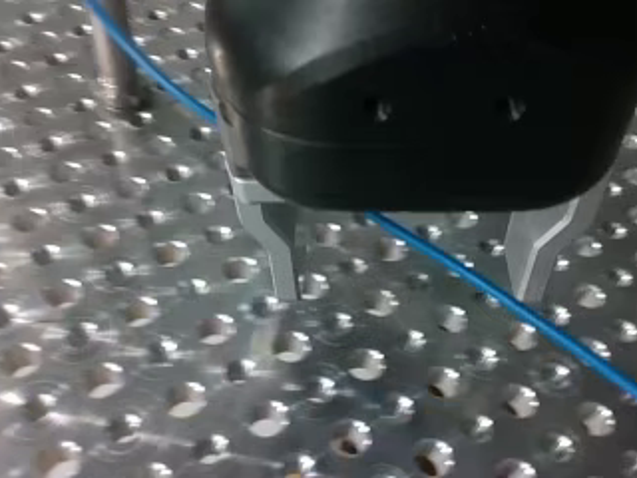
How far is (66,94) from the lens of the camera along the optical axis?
0.21 meters

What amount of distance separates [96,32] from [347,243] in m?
0.10

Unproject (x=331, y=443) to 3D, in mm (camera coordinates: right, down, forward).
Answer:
(3, 48, 141)

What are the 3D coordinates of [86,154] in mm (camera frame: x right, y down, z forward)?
(-72, -26, 195)

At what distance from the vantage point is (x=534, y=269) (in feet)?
0.48

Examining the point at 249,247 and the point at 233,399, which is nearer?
the point at 233,399

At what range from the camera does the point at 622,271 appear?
182mm

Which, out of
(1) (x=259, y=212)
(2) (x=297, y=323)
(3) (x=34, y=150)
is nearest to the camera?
(1) (x=259, y=212)

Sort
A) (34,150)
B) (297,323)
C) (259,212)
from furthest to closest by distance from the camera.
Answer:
1. (34,150)
2. (297,323)
3. (259,212)

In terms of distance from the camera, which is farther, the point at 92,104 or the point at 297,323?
the point at 92,104

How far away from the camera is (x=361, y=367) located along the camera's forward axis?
15.4 centimetres

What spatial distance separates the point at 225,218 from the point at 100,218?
0.114 feet

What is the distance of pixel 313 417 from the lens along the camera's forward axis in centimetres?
14.4

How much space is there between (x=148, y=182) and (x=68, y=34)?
0.275 ft

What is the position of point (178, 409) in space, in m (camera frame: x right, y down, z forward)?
(-0.033, 0.040, 0.144)

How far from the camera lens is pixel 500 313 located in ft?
0.55

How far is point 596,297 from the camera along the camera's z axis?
174 millimetres

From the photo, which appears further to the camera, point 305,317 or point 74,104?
point 74,104

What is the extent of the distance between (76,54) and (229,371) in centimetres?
14.1

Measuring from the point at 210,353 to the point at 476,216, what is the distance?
0.09 meters

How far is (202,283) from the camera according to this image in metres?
0.17

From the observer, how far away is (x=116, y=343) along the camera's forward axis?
0.15 metres

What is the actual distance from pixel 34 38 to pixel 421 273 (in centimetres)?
16.6
